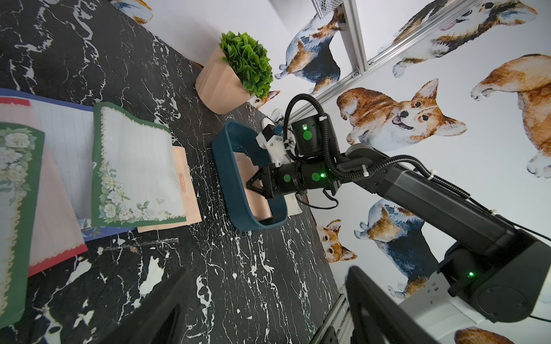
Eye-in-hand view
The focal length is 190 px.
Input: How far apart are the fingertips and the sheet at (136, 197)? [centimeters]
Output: 24.4
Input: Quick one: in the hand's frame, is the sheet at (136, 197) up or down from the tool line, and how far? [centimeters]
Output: 6.3 down
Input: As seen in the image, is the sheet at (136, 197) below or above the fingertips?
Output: above
